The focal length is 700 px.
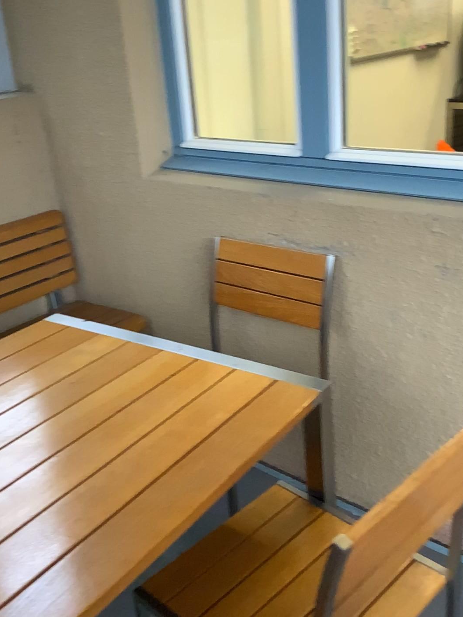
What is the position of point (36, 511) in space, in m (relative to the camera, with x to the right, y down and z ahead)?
(-0.33, 0.34, 1.20)

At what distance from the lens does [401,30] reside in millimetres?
3722

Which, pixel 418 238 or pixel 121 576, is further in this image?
pixel 418 238

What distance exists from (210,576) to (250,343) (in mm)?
997

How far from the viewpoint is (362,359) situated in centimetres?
205

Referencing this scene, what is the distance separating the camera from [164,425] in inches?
55.6

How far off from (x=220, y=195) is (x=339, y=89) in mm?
494

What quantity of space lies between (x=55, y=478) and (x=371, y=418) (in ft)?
3.66

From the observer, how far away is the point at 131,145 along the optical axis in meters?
2.42

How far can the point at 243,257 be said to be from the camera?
2.12m

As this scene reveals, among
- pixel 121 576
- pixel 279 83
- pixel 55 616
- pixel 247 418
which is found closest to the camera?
pixel 55 616

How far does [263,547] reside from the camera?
148 cm

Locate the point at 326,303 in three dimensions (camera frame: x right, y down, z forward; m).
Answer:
(0.28, -0.01, 2.06)

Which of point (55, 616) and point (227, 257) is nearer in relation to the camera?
point (55, 616)

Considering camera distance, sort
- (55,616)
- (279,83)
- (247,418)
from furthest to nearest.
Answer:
(279,83)
(247,418)
(55,616)

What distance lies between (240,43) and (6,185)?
3.58ft

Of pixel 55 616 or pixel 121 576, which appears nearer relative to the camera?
pixel 55 616

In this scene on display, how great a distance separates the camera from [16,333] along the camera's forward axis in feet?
6.24

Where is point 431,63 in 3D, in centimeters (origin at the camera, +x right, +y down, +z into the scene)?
(115, -142, 398)

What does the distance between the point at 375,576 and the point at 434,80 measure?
3585 mm

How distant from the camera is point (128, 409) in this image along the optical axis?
4.88ft

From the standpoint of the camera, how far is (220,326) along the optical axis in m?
2.36

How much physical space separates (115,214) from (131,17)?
0.71 meters
